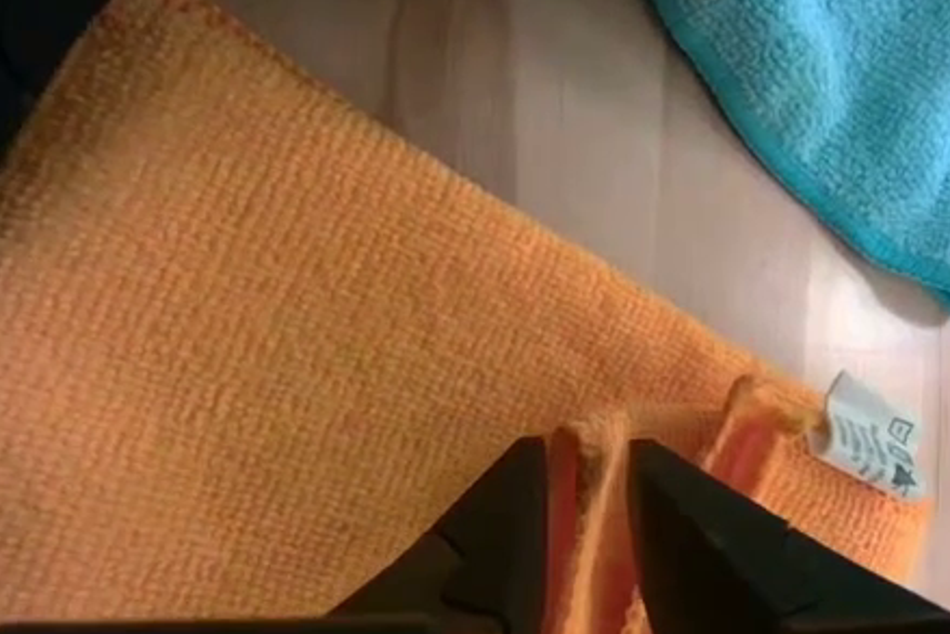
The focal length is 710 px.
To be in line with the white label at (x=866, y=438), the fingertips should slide 2.1 in to the right.
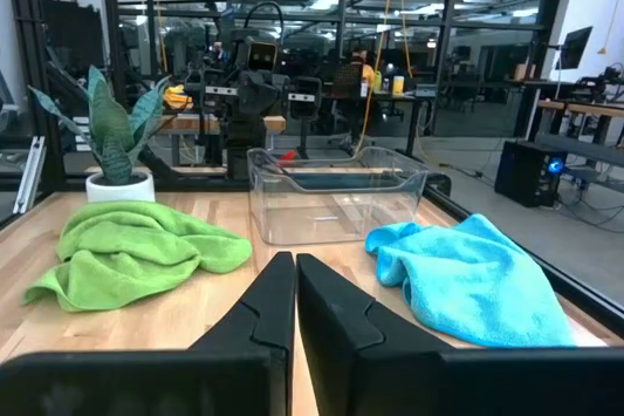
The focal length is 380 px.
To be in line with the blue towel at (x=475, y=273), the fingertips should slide 8.9 in to the right.
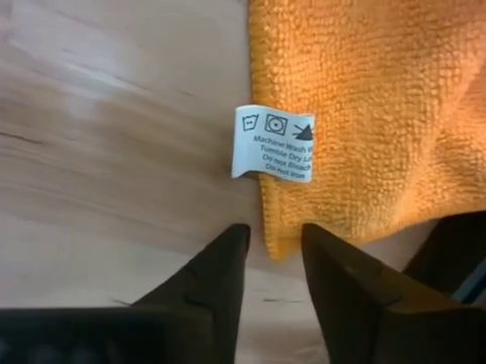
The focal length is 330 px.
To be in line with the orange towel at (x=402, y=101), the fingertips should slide 1.1 in to the right.
